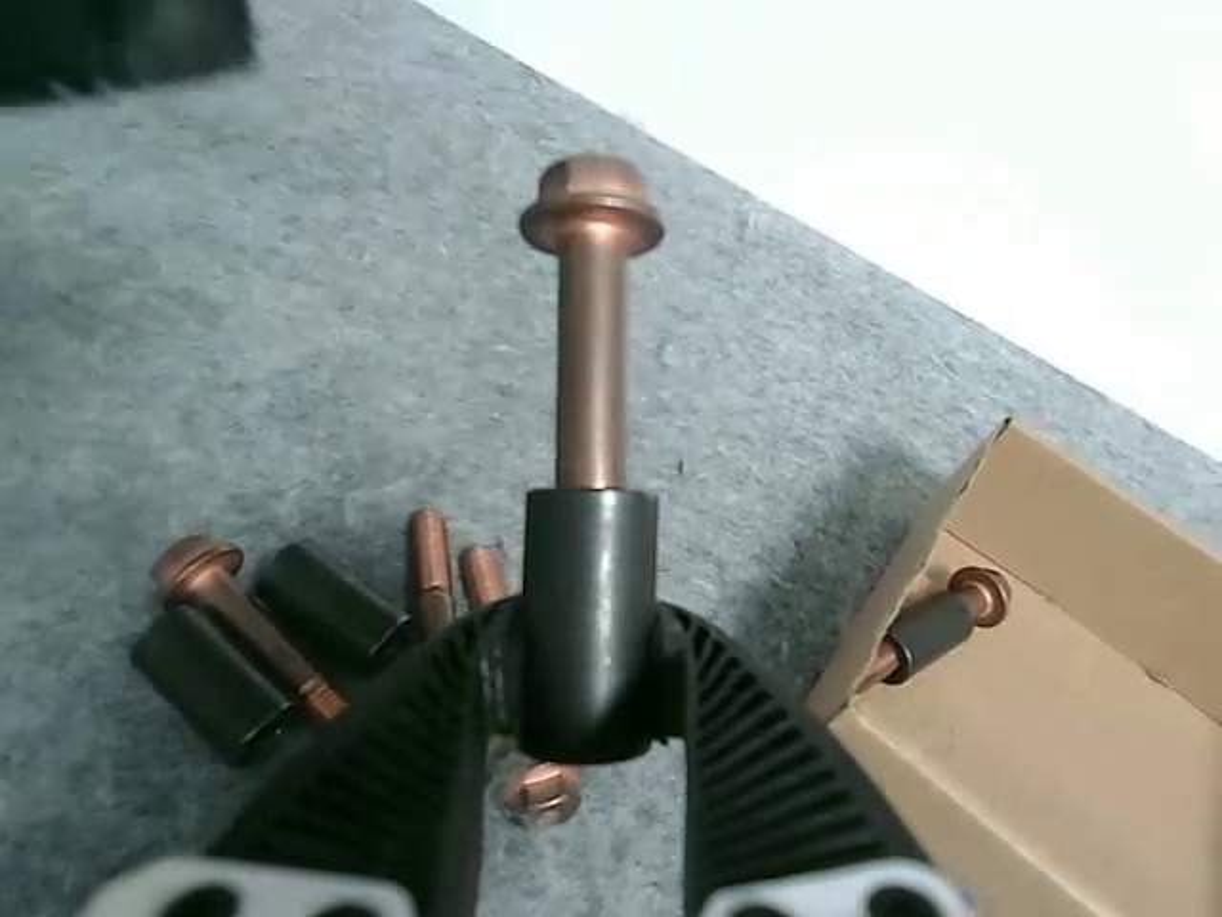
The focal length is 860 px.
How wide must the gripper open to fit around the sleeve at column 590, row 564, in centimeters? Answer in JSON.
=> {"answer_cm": 1.7}
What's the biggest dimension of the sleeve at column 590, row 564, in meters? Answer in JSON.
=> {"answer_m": 0.035}
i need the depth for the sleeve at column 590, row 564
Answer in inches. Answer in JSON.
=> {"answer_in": 4.4}
